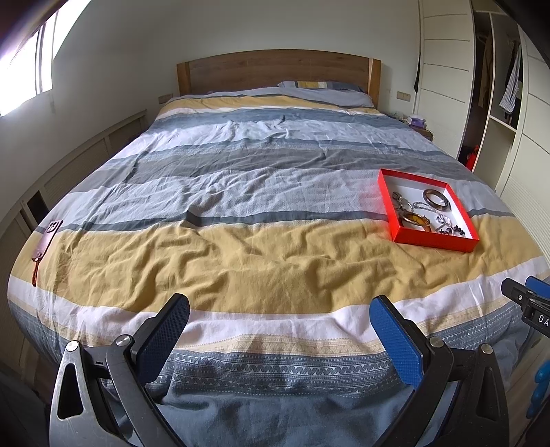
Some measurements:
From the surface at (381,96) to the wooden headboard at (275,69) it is forty-one inches.
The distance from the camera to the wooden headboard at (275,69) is fifty-six inches.
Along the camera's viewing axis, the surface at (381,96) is sixty-two inches out.
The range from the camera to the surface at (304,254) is twelve inches.
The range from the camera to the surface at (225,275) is ten inches.
